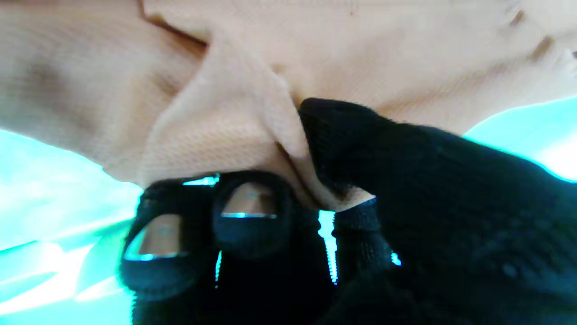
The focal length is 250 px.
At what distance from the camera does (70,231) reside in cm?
26.4

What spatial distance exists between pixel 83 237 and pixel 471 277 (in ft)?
1.17

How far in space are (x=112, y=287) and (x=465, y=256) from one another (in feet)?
1.03

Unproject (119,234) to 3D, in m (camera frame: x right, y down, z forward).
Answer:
(-0.206, 0.086, 0.294)

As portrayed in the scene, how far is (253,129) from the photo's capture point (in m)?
0.10

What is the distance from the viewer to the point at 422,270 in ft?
0.19

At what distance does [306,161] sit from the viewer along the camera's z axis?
3.81 inches

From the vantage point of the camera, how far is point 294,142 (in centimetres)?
9.6

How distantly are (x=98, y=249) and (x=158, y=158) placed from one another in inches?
10.64

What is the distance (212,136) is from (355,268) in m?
0.09

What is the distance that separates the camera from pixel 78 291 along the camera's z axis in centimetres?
24.3

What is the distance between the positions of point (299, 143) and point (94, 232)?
311 millimetres

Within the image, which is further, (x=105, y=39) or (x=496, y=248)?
(x=105, y=39)

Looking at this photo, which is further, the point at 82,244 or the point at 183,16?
the point at 82,244

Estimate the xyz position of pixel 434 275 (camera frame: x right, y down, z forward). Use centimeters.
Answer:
(3.3, 2.6, 5.6)

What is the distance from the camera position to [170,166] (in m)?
0.10

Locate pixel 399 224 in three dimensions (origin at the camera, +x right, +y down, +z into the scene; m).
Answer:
(0.028, 0.016, 0.063)

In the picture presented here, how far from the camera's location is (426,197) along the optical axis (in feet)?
0.19

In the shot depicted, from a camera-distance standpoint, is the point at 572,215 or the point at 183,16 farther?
the point at 183,16

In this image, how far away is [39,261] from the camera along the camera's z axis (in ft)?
0.80

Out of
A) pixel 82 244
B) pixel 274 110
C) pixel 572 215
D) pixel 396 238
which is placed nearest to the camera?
pixel 572 215

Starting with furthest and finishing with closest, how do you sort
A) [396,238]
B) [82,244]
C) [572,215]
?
[82,244] → [396,238] → [572,215]
